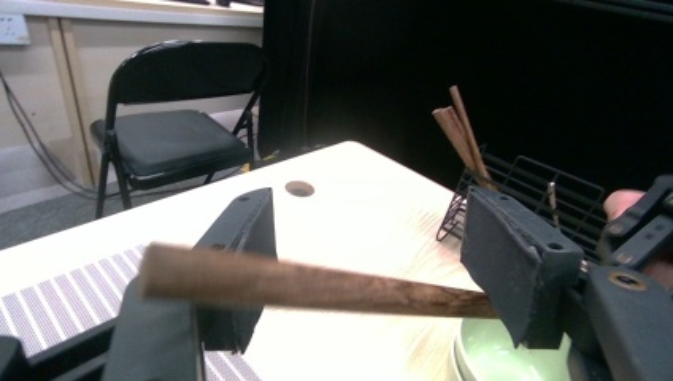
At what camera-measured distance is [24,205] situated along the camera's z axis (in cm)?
129.2

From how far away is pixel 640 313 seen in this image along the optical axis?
5.1 centimetres

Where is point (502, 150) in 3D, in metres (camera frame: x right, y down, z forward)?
(0.537, -0.132, 1.115)

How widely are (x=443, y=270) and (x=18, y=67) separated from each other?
1435mm

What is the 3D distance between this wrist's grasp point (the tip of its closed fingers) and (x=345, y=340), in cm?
28.1

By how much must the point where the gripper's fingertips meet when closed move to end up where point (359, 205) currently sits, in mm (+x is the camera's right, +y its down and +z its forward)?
(27, 17, 455)

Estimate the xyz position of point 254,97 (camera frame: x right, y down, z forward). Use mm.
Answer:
(-271, -306, 1132)

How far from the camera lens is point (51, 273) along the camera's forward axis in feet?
1.148

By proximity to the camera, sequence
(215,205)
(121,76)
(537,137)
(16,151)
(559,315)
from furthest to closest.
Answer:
(16,151), (537,137), (121,76), (215,205), (559,315)

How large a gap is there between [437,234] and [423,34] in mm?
911

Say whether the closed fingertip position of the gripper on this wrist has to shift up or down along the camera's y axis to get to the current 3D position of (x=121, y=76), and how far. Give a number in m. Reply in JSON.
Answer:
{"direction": "up", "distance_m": 0.261}

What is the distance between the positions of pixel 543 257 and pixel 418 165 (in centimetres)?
133.9

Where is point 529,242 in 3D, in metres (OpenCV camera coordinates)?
(0.038, 0.010, 0.068)

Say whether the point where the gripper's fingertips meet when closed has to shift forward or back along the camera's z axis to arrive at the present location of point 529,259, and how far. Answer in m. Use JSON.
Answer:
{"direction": "back", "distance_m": 0.047}

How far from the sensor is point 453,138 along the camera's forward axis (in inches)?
17.18

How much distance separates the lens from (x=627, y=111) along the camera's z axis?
2.810ft

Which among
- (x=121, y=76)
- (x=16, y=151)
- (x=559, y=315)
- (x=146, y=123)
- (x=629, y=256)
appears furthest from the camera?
(x=16, y=151)

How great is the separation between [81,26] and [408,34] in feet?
3.753

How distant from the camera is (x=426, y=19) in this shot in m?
1.165

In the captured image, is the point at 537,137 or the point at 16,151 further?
the point at 16,151

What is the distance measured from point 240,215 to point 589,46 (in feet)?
3.624

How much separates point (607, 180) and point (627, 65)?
0.295 m

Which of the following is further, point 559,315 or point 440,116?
point 440,116

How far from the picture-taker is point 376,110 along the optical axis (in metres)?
1.437

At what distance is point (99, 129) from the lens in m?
1.048

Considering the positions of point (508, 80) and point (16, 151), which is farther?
point (16, 151)

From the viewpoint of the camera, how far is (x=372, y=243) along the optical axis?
491 millimetres
